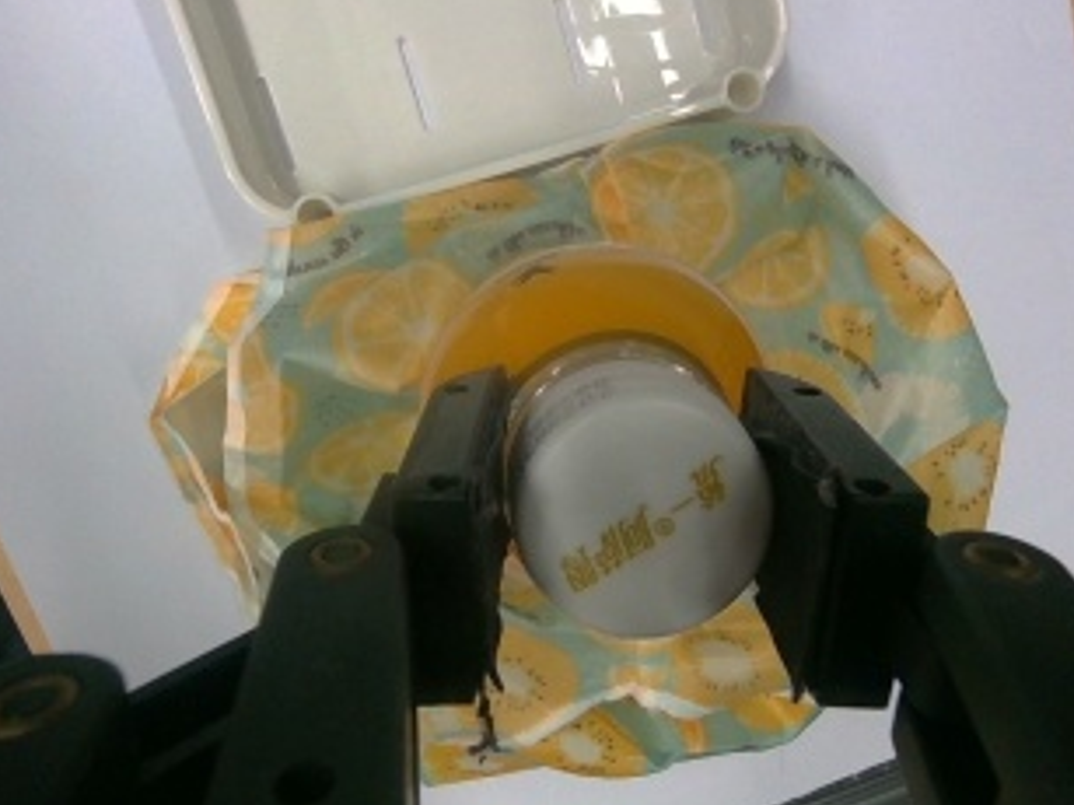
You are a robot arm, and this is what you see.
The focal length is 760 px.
Is the breadth of the white cap smaller than 2 cm?
A. No B. Yes
A. No
